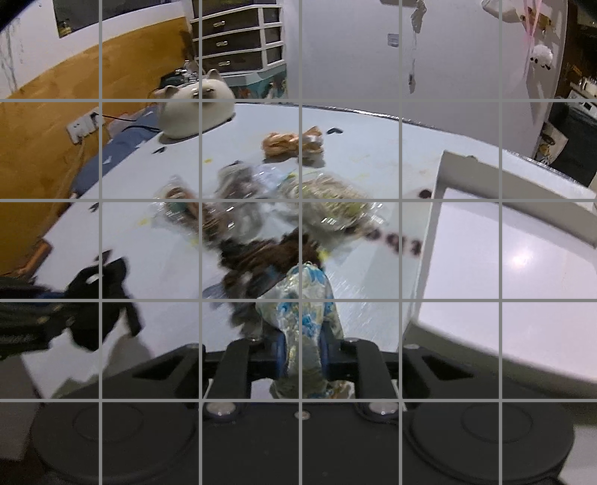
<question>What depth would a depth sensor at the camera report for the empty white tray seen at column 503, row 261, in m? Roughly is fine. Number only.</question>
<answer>0.26</answer>
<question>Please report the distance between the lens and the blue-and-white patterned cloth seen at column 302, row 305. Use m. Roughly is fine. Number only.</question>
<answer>0.12</answer>
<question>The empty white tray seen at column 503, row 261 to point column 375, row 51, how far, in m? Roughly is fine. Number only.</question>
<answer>1.01</answer>
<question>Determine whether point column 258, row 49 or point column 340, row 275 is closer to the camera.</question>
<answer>point column 340, row 275</answer>
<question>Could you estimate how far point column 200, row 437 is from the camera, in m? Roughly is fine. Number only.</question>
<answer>0.05</answer>
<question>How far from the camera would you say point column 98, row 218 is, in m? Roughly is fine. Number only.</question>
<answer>0.37</answer>
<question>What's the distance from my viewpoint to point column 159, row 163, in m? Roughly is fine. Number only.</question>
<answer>0.45</answer>
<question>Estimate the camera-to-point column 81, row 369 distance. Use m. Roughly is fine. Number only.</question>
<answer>0.21</answer>
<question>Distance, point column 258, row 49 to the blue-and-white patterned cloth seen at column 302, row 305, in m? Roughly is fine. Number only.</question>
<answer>1.07</answer>
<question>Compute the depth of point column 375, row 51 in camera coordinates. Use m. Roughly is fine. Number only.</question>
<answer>0.84</answer>
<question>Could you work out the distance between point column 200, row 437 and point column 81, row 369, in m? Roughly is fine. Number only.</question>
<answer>0.28</answer>
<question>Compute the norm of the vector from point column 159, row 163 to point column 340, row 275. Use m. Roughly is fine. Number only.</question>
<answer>0.41</answer>
